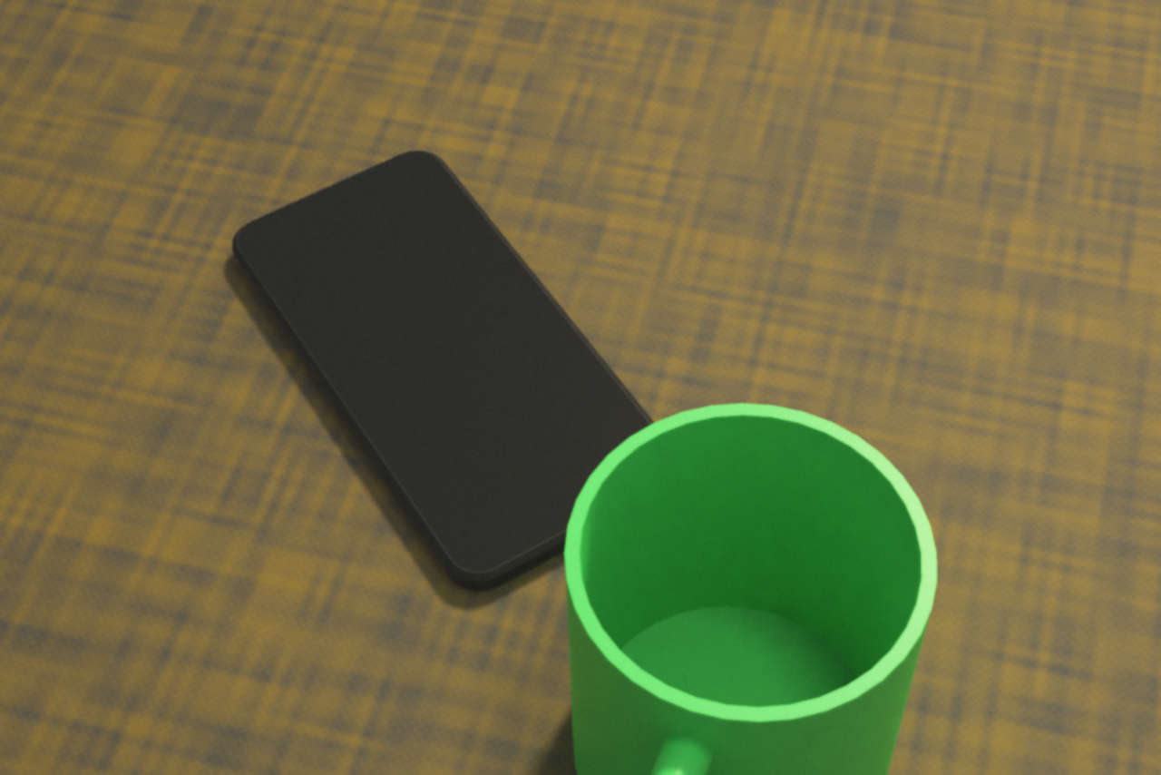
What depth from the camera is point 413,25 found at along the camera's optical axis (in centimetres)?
60.7

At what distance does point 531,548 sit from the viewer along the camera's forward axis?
477 millimetres

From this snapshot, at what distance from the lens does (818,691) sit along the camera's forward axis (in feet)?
1.496

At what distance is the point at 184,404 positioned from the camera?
1.695 feet

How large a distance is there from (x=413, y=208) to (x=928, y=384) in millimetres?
157

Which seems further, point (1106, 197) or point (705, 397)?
point (1106, 197)

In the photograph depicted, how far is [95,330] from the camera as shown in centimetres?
53.3

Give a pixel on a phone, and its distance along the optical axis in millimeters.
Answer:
[442,360], 514 millimeters

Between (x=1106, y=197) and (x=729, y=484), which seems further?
(x=1106, y=197)

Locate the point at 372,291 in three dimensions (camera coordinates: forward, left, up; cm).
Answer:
(52.9, 5.9, 2.7)

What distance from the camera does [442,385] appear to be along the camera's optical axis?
509mm

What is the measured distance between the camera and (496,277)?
531mm

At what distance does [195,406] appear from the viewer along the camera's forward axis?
516 millimetres

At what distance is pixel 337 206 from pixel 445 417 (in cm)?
8.5

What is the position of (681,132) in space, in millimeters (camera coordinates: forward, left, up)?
(576, -31, 79)

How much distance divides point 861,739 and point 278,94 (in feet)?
0.998

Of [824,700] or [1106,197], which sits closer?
[824,700]

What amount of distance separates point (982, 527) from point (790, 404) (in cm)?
6.2
